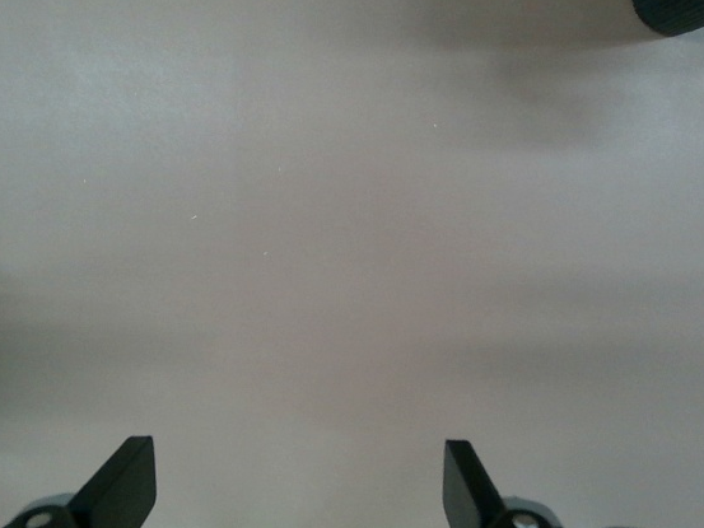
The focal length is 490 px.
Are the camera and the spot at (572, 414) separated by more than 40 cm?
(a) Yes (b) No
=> (a)
